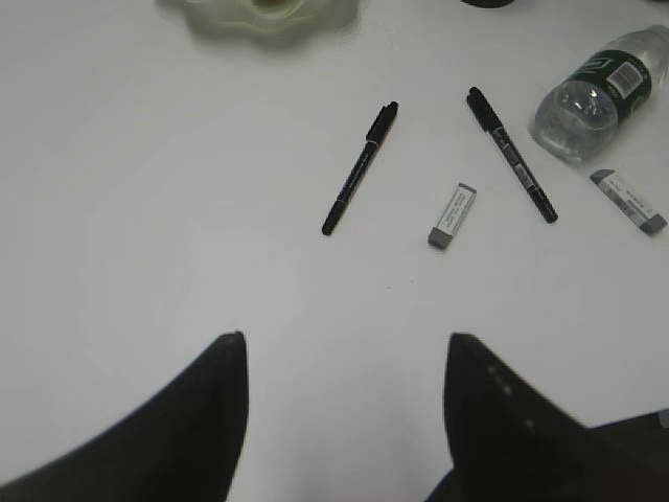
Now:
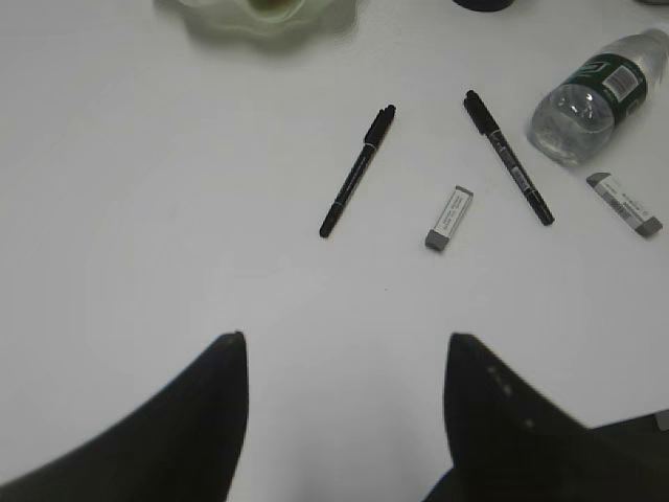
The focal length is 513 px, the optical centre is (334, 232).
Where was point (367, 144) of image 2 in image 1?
[369, 141]
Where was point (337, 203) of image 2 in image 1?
[339, 200]
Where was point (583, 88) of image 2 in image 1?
[587, 84]
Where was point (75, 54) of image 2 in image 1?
[77, 52]
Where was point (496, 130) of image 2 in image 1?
[499, 127]
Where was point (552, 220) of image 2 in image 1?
[555, 217]
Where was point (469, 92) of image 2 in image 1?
[472, 89]
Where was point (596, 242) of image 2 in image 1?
[600, 239]
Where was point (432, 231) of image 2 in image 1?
[435, 229]
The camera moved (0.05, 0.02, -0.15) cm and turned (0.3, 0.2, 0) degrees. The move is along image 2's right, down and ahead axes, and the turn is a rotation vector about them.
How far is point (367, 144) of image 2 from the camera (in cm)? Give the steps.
In image 1: (369, 141)
Lens distortion: small
With the camera's turn undone = (369, 141) rotated by (-0.3, -0.2, 0) degrees = (367, 144)
Shift in x = 367 - 367 = 0 px, too small to triangulate
Estimated depth: about 42.1 cm
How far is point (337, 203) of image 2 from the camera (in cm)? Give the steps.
In image 1: (339, 200)
Lens distortion: small
With the camera's turn undone = (339, 200) rotated by (-0.3, -0.2, 0) degrees = (337, 203)
Shift in x = 337 - 337 = 0 px, too small to triangulate
Estimated depth: about 39.4 cm
